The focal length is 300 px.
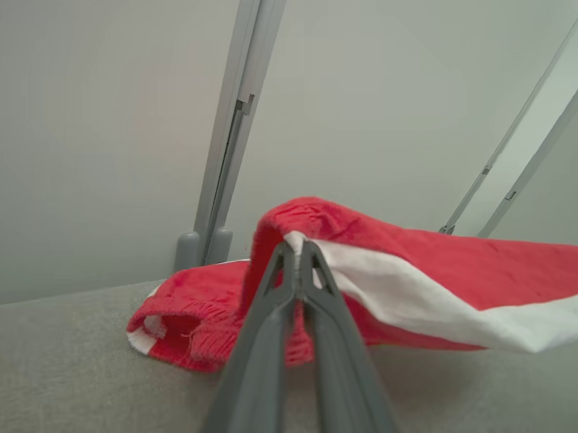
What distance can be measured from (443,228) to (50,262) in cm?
116.6

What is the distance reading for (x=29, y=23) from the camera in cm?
28.6

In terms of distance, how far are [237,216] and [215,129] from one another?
0.194m

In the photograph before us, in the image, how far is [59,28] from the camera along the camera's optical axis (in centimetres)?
30.1

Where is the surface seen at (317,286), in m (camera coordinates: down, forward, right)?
(0.019, 0.081, 0.008)

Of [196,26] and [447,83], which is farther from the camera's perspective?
[447,83]

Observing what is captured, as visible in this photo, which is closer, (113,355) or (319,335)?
(319,335)

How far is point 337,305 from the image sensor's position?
73 millimetres

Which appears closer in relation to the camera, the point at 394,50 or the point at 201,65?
the point at 201,65

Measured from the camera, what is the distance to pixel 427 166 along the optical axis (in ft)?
2.774

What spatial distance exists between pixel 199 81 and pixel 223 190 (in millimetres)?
194

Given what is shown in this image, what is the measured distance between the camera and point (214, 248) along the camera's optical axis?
1.976ft

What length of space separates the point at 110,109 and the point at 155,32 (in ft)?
0.353

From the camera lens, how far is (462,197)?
1078 mm

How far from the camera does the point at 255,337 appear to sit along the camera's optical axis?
2.64 inches

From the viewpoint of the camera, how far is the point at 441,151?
834 mm

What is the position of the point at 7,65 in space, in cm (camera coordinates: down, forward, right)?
(-15.3, 29.5, -28.5)
